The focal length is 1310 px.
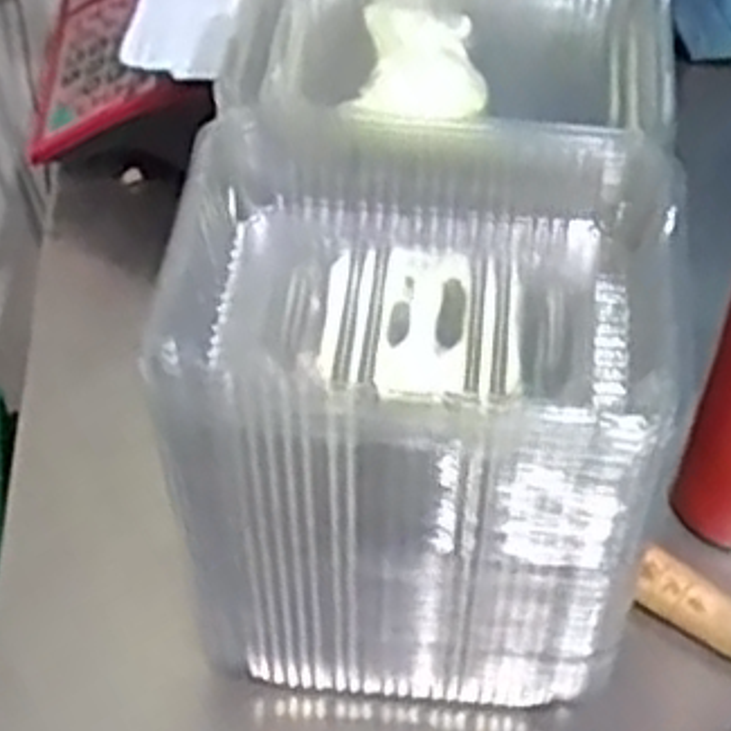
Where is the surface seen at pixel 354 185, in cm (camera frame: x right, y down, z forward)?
(-0.4, -6.7, 50.0)

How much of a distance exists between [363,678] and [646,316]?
0.512 m

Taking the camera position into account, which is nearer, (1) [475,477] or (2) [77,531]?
(1) [475,477]

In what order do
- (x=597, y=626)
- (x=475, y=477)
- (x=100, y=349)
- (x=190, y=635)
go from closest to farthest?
1. (x=475, y=477)
2. (x=597, y=626)
3. (x=190, y=635)
4. (x=100, y=349)

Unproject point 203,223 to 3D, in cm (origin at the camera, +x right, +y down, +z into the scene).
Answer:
(-5.7, -4.9, 46.7)

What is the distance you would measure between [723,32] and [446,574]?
50.4 cm

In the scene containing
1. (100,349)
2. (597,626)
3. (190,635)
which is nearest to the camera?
(597,626)

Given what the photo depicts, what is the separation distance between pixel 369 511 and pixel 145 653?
0.163 metres

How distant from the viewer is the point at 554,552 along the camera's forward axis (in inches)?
18.28

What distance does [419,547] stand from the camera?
459 mm

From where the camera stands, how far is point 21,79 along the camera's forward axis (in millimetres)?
1075

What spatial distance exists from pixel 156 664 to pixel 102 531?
6.7 cm

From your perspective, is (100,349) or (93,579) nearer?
(93,579)

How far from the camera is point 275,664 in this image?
1.806 feet

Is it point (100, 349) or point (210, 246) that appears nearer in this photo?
point (210, 246)

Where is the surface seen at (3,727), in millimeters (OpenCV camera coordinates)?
(-151, 151, 545)

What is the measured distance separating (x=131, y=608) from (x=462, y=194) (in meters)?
0.229

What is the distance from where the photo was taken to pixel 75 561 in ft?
1.899

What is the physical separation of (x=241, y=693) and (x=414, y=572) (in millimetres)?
134

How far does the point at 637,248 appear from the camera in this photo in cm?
47.9

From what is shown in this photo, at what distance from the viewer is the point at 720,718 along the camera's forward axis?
0.574m

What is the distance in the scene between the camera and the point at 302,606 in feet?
1.667

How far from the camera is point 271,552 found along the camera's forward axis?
0.487 m
